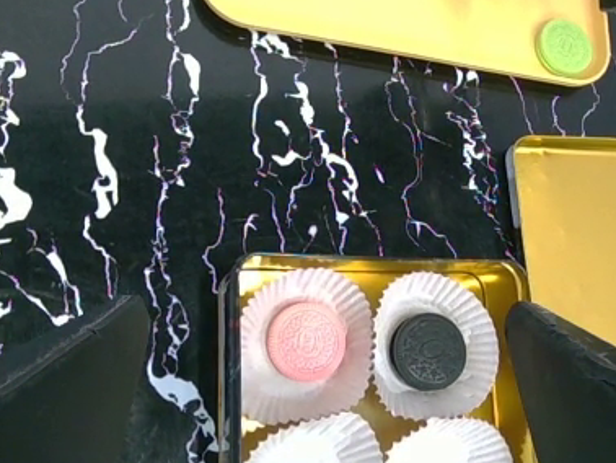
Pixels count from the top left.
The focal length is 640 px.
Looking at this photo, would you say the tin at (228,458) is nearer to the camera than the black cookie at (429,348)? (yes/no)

yes

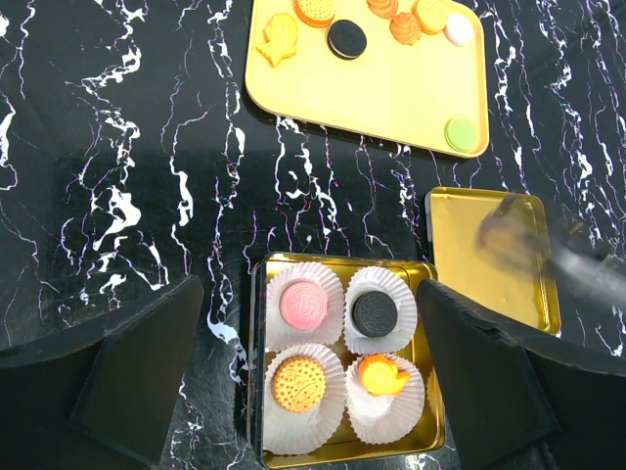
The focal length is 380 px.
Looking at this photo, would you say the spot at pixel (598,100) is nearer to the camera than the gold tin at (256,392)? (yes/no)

no

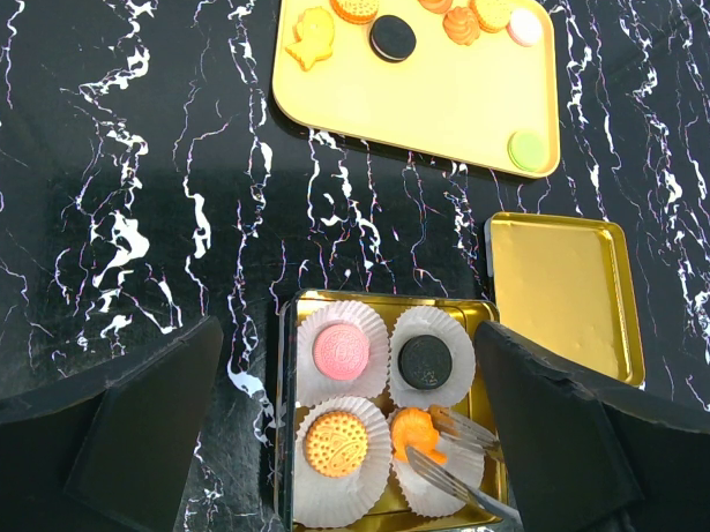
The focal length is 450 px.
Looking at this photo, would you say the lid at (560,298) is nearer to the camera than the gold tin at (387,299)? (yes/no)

no

